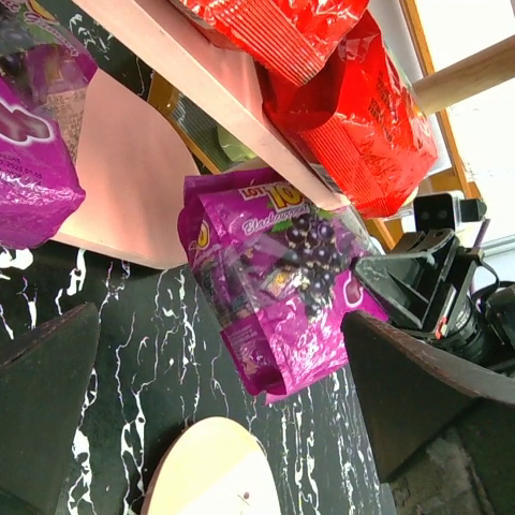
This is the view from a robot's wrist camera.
[request] Estimate how far from the lens the purple candy bag at (270, 256) is.
[reply] 302 millimeters
